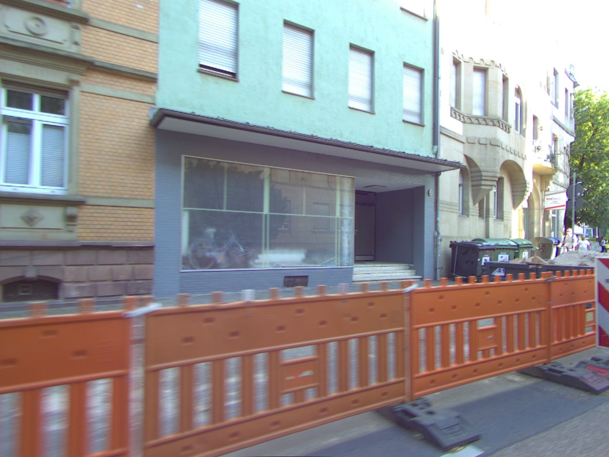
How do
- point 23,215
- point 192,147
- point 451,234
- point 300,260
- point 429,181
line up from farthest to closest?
point 451,234, point 429,181, point 300,260, point 192,147, point 23,215

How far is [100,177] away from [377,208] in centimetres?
981

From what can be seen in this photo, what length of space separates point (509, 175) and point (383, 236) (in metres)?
7.92

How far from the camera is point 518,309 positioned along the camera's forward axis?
13.5 ft

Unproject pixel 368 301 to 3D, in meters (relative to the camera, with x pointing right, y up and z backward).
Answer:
(1.49, -1.63, -8.82)

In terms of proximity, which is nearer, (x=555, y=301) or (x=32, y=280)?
(x=555, y=301)

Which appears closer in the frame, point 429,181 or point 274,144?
point 274,144

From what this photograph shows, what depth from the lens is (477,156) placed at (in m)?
14.7

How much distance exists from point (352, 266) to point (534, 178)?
1482 cm

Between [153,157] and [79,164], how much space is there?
1.43 m

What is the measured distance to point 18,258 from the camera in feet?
22.0

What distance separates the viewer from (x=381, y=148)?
10.3 meters

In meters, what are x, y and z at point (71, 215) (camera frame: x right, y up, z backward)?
(-4.56, 0.24, -7.15)

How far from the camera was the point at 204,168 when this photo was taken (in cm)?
869

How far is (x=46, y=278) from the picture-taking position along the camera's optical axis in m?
6.98

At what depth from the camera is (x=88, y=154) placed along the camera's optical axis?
24.2ft

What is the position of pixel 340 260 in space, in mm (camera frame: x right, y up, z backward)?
(1056, -900, -11091)

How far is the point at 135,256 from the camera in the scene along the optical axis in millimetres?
7795

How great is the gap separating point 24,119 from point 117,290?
12.0 feet

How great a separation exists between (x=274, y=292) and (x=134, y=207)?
377 centimetres

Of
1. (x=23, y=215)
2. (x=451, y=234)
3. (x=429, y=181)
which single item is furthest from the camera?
(x=451, y=234)

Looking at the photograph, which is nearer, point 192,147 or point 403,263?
point 192,147

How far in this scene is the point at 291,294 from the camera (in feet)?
30.0
